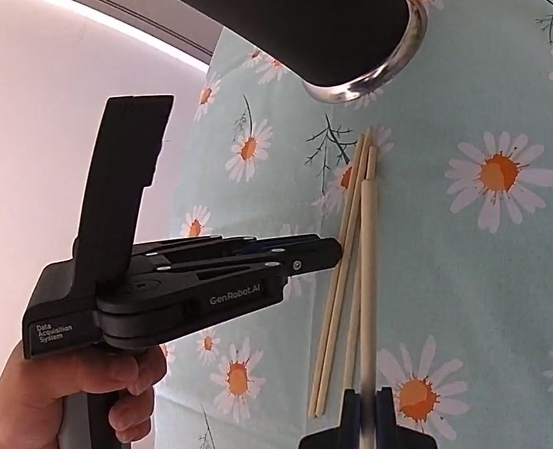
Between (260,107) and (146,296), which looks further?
(260,107)

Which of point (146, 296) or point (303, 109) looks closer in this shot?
point (146, 296)

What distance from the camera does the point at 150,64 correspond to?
1.59 metres

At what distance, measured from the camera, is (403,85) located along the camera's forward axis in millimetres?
257

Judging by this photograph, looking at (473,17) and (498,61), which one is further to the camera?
(473,17)

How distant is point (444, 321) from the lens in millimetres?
191

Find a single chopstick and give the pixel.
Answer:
[367, 328]

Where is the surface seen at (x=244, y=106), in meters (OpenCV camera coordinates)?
(-0.036, -0.122, 0.398)

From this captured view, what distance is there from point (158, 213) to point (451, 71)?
58.72 inches

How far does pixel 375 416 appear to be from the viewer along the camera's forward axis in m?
0.11

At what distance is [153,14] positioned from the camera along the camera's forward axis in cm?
142.0

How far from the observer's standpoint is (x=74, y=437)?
168 mm

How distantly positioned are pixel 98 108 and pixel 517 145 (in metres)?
1.56

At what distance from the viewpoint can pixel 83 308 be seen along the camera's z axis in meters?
0.15

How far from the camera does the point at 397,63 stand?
0.861 ft

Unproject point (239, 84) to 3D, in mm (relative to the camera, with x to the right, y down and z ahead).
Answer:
(-46, -155, 422)

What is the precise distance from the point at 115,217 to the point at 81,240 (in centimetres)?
1.7

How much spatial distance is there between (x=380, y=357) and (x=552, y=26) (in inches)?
9.35

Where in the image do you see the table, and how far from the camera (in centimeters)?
(498,277), 17.5 centimeters
